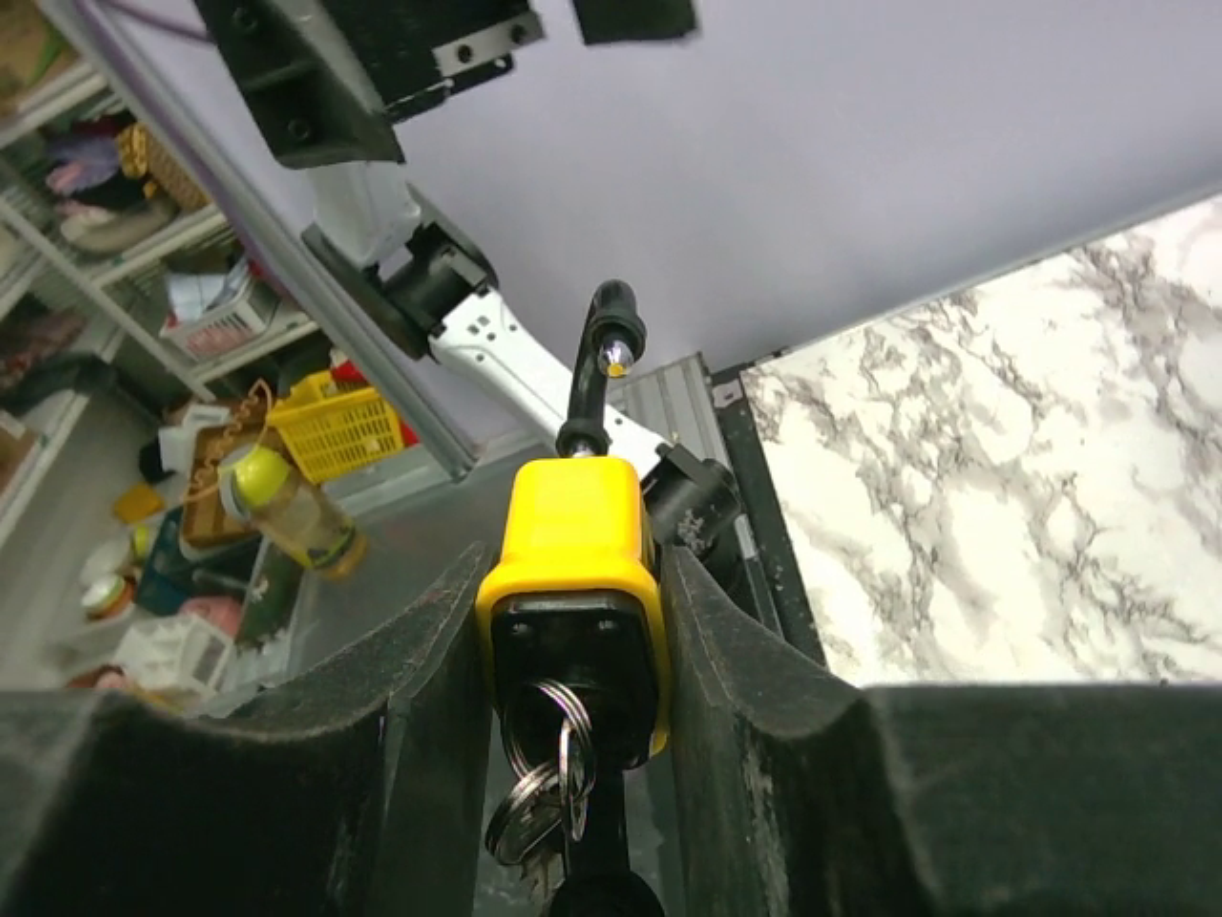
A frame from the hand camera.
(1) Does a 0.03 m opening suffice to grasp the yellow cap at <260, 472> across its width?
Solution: No.
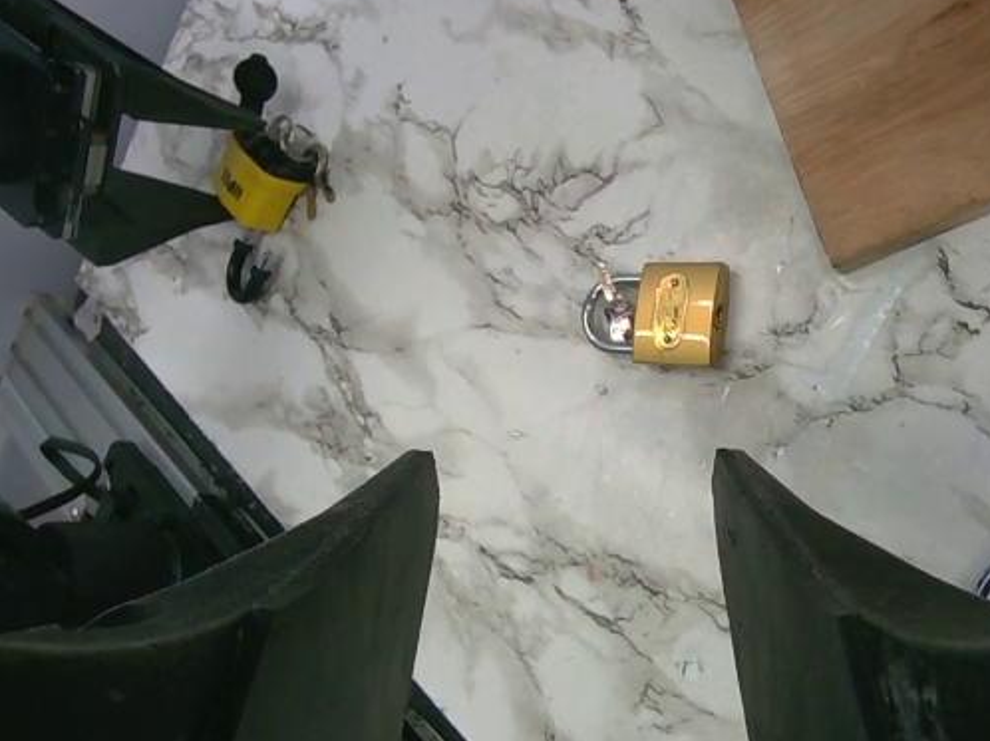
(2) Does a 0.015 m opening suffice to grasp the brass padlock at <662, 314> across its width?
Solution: No.
